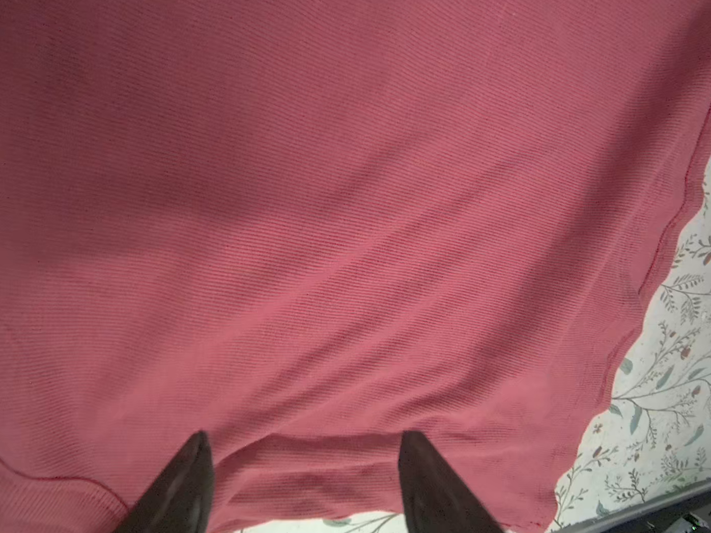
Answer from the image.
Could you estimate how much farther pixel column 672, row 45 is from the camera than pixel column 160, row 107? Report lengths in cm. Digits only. 9.5
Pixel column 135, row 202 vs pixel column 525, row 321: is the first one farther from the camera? Nope
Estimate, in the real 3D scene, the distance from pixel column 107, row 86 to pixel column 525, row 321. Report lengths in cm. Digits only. 25.1
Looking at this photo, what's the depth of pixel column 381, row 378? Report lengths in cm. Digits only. 20.3
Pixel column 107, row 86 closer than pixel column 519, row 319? Yep
